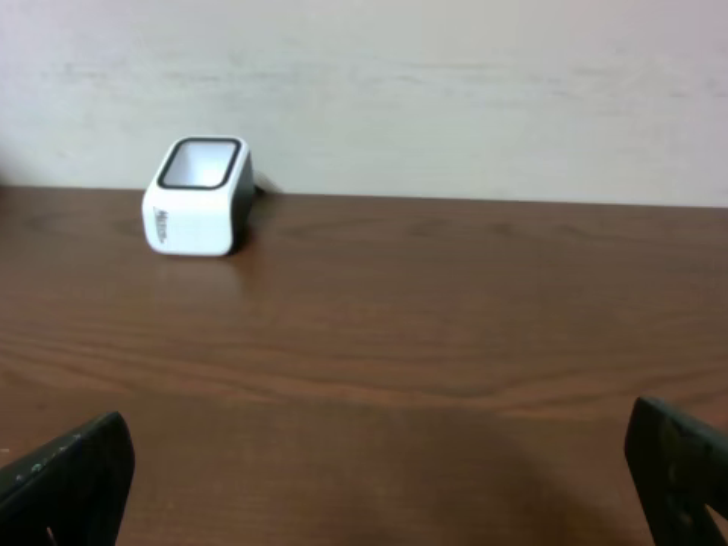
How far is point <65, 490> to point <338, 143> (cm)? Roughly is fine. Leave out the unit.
54
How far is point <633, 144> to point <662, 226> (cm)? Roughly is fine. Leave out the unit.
10
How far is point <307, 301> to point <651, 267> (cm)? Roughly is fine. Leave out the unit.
32
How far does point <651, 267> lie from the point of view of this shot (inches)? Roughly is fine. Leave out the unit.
18
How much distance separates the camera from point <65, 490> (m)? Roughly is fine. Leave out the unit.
0.08
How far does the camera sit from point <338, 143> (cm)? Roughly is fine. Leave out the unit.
58
